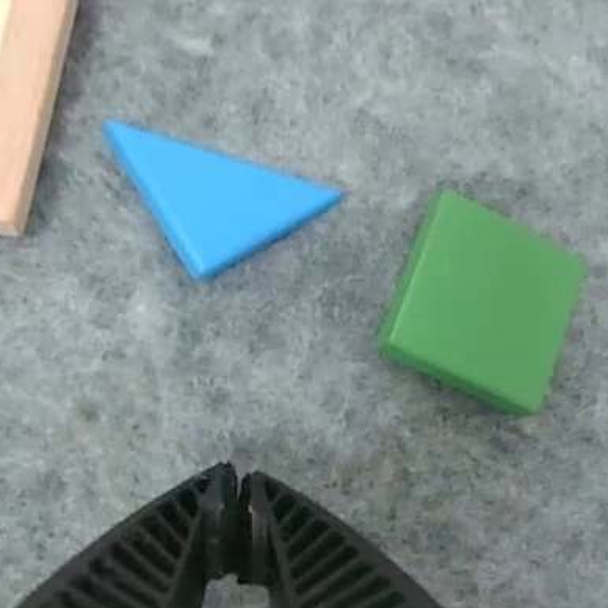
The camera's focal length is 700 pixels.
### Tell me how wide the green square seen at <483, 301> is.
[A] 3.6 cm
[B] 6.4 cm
A

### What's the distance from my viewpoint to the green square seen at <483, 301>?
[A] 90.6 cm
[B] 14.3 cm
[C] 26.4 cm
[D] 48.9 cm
B

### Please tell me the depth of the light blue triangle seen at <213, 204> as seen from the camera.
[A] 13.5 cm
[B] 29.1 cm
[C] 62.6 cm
A

